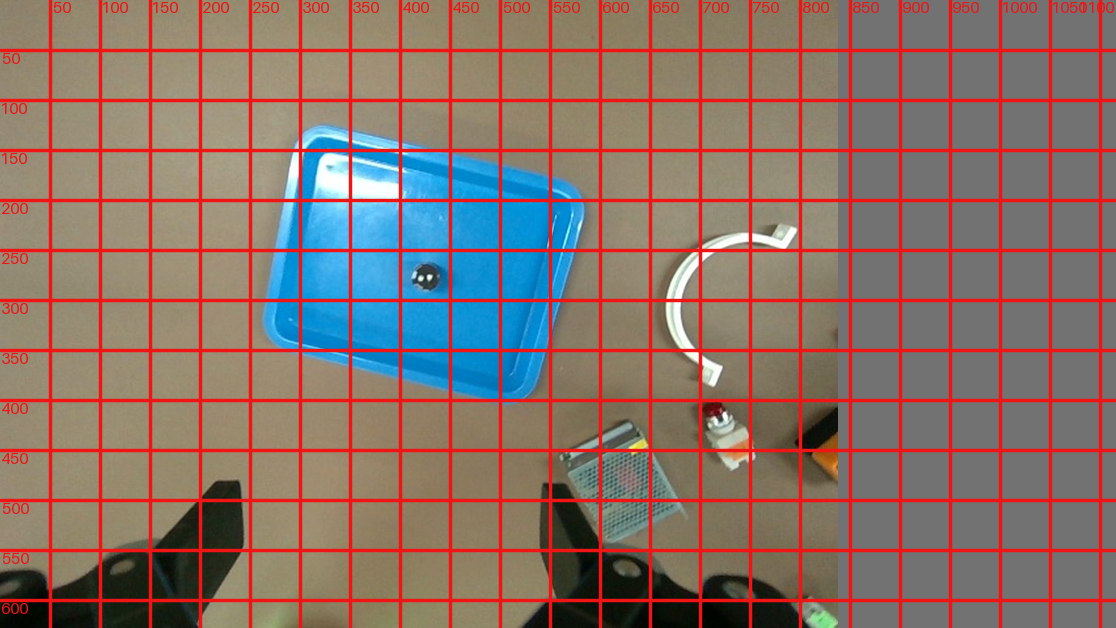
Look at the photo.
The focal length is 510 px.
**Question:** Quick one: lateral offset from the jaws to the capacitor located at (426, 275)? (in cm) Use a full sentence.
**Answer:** Measured sideways from the fingers, the position of the capacitor located at (426, 275) is 1.3 centimetres to the right.

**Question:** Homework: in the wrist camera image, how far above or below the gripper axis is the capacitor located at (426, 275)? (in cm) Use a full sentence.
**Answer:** On the wrist cam picture, the capacitor located at (426, 275) is away from where the fingers aim, vertically, by 7.6 centimetres up.

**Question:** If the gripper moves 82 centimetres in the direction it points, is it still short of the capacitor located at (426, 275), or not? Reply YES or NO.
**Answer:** NO

